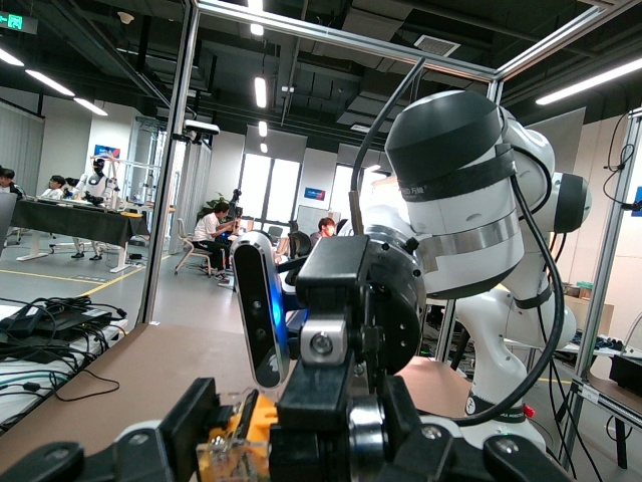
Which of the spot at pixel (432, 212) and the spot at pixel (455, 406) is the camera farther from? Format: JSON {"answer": "spot at pixel (455, 406)"}
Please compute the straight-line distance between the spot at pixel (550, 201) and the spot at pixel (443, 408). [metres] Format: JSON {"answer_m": 0.885}
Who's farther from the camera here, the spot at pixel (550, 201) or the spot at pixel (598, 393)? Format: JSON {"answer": "spot at pixel (598, 393)"}
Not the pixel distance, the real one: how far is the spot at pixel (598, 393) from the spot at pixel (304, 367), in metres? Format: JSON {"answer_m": 1.961}
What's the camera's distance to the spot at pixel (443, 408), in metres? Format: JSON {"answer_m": 1.182}
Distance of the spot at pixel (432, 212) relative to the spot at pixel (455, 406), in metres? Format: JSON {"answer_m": 1.093}
